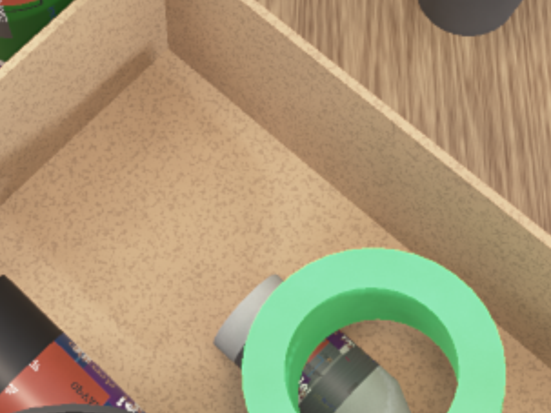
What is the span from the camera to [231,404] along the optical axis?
0.609 meters

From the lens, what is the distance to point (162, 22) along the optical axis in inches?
25.65

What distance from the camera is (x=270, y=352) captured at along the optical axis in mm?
520

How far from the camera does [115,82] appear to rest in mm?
655

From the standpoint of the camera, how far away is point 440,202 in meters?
0.571

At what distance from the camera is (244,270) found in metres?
0.636

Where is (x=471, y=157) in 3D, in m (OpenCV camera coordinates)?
(0.111, -0.028, 0.671)

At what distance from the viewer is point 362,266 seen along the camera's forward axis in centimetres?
53.0

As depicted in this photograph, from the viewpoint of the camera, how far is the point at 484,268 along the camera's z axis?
59.1 cm

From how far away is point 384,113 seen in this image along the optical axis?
0.545 m

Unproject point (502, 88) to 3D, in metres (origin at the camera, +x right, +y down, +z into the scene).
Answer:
(0.131, -0.069, 0.688)

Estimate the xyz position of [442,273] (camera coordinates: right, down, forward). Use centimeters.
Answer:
(7.4, 3.0, 52.3)
